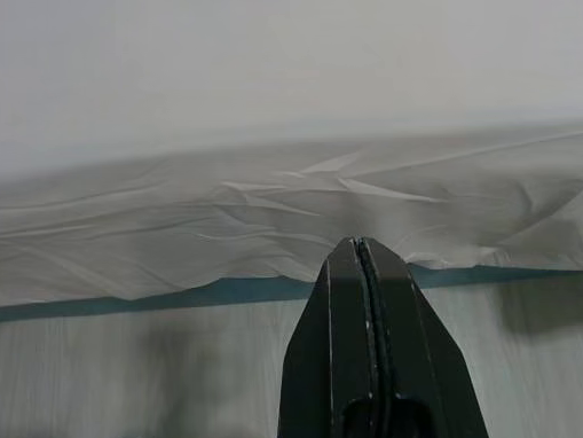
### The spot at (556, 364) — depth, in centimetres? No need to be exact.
Roughly 69 centimetres.

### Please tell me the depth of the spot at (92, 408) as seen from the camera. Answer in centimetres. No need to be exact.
Roughly 71 centimetres.

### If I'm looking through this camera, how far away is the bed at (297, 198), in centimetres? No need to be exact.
Roughly 33 centimetres.

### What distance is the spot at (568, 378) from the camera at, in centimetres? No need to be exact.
Roughly 68 centimetres.

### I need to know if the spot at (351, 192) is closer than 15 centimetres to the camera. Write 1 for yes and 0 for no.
0

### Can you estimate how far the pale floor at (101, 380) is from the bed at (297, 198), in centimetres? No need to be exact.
Roughly 54 centimetres.

